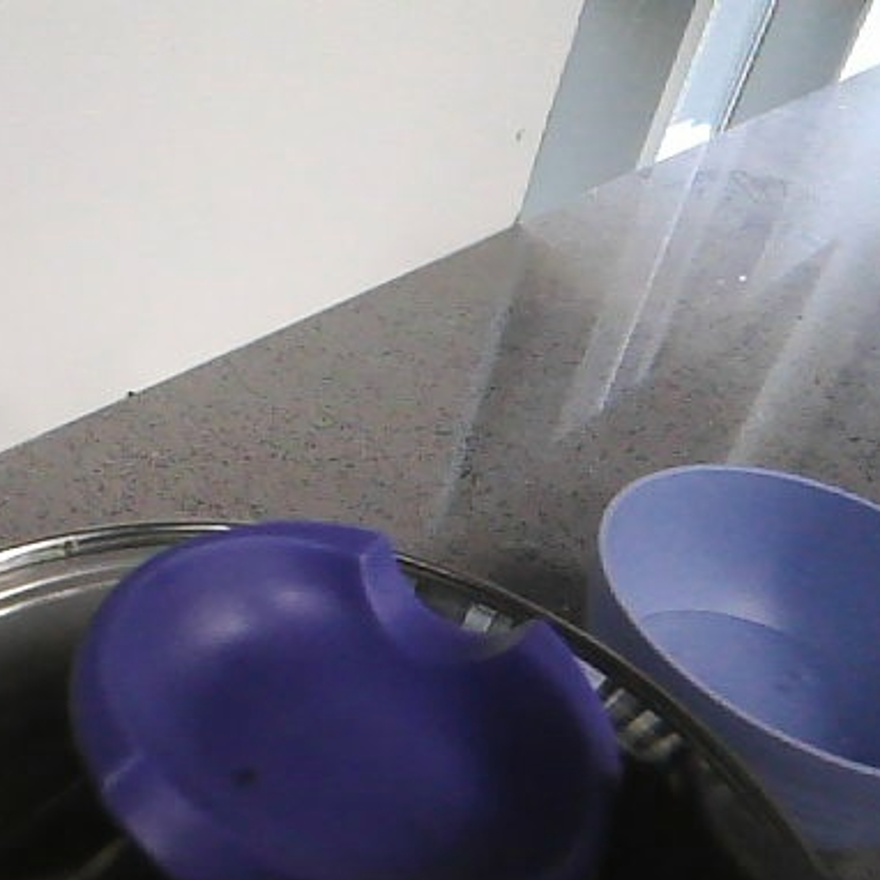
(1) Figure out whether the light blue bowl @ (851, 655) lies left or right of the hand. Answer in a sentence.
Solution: Measured against the claw, the light blue bowl lies right.
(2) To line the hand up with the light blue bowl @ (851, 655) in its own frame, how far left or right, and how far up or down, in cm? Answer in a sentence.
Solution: To line the gripper up with the light blue bowl @ (851, 655) in its own frame, it should move 21.1 centimeters right and 12.6 centimeters down.
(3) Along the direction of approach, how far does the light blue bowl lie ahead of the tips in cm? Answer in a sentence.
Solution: Ignoring sideways offset, the light blue bowl is ahead of the fingertips along the gripper's pointing direction by 27.5 centimeters.
